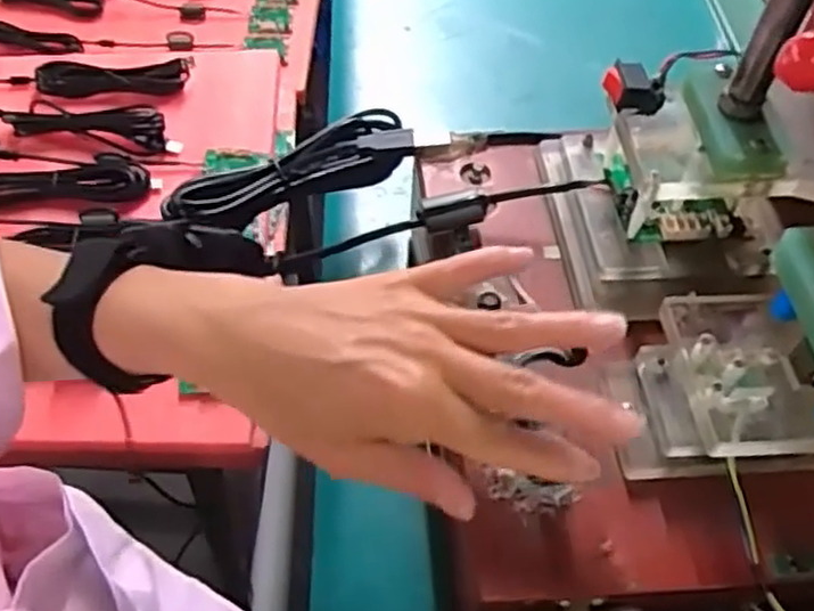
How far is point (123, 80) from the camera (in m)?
0.767
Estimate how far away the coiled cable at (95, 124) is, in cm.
74.7
